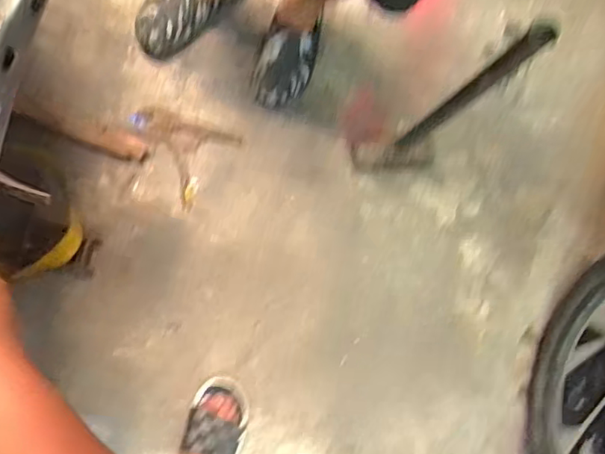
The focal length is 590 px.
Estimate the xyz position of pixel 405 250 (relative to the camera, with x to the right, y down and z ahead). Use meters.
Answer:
(0.215, 0.049, 1.246)

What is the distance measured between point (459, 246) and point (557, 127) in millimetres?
372

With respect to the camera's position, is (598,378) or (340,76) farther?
(340,76)

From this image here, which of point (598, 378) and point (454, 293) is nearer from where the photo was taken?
point (598, 378)

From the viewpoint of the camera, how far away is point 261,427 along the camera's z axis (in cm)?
116.0

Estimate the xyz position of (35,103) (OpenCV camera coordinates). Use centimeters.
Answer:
(-49.7, -23.0, 110.5)

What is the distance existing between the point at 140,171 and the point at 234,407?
493 millimetres

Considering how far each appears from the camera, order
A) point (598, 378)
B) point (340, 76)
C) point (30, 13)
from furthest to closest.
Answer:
1. point (340, 76)
2. point (598, 378)
3. point (30, 13)

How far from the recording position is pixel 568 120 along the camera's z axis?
132.4 centimetres

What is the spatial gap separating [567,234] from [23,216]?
1085 millimetres

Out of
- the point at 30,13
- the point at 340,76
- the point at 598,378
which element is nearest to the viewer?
the point at 30,13

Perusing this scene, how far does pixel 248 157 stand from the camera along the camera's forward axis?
120.4 centimetres

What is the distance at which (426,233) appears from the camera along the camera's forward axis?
1248 millimetres

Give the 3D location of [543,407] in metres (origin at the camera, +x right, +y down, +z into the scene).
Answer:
(0.486, 0.364, 1.197)

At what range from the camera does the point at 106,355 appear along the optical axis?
3.775 feet

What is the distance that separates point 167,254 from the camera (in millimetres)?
1181

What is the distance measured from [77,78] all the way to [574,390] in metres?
1.127

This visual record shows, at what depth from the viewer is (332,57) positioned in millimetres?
1210

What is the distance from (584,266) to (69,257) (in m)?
1.011

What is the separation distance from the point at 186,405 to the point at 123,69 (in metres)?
0.666

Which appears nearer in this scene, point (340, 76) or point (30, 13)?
point (30, 13)

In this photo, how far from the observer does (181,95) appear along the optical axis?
119.3 cm

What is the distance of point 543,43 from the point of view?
0.706m
